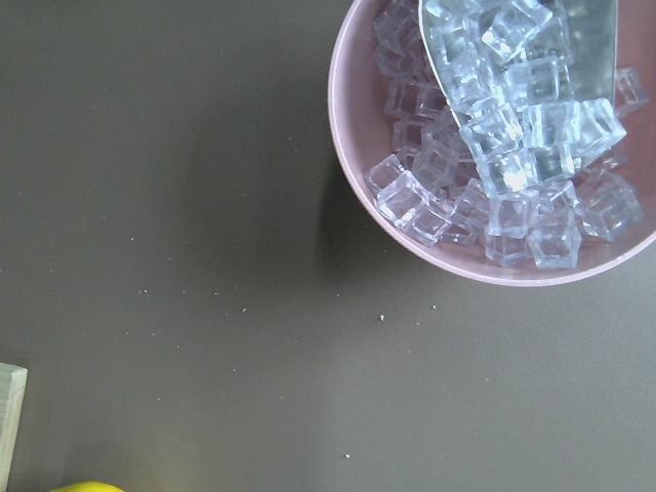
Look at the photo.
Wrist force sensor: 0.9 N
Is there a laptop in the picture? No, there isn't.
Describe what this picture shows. A pink bowl of clear ice-like cubes with a metal scoop in it sits on a dark surface, with part of a yellow object and a pale wooden-looking edge at the lower left.
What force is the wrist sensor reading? 0.9 N
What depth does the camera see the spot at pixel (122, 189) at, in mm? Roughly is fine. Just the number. 350
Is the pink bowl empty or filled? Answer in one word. Filled
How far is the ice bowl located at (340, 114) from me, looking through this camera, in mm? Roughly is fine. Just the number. 254
